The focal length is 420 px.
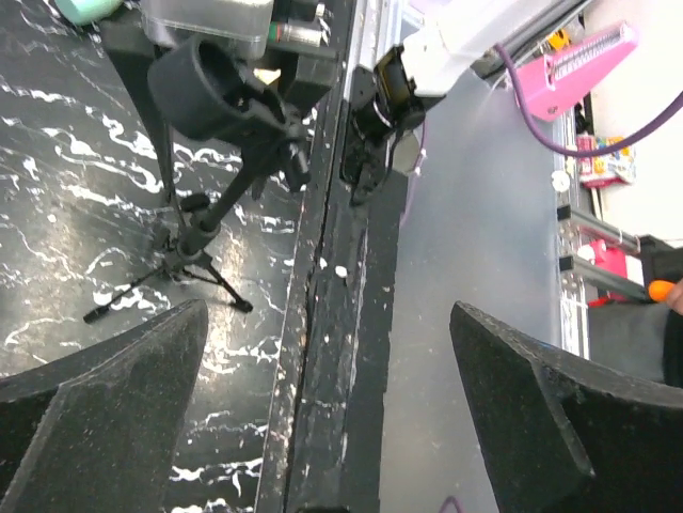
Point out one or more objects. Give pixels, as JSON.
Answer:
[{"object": "microphone", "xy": [203, 86]}]

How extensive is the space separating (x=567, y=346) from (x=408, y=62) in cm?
57.9

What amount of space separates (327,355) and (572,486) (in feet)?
1.494

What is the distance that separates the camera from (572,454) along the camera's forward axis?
0.075 m

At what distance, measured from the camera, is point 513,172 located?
0.793 metres

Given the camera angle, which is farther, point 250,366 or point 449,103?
point 449,103

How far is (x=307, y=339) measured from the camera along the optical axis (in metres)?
0.518

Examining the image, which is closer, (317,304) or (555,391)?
(555,391)

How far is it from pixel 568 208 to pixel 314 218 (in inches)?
22.05

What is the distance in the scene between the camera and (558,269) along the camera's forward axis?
31.46 inches

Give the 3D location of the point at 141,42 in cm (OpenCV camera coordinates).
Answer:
(-8.3, -9.4, 17.8)

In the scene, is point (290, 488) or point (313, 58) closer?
point (313, 58)

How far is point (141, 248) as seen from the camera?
0.438m

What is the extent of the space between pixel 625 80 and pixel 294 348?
9.268 ft

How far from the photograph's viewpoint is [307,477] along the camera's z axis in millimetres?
476

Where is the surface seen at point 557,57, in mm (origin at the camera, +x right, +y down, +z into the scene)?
(434, -393, 801)

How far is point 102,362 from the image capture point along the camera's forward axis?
0.287ft

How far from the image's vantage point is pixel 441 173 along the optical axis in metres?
0.691
